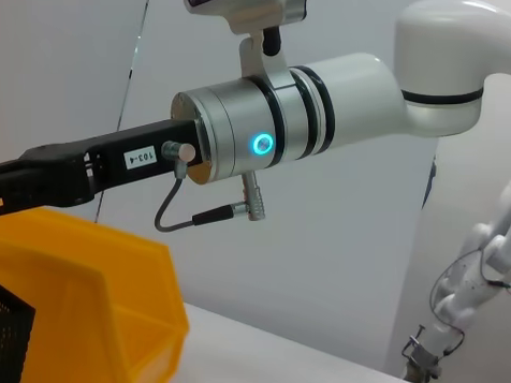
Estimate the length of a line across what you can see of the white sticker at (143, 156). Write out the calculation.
Physical size ≈ 1.8 cm
Edge pixels: (126, 161), (155, 153)
Size in the image = √((155 - 126)² + (161 - 153)²) = 30 px
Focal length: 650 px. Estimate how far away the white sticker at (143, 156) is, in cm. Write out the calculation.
Depth = focal length · physical size / size in the image = 650 · 1.8 / 30 = 39.0 cm
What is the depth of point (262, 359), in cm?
68.3
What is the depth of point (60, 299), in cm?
42.3
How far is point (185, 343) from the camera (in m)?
0.679
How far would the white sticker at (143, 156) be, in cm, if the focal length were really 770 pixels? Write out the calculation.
Depth = focal length · physical size / size in the image = 770 · 1.8 / 30 = 46.2 cm
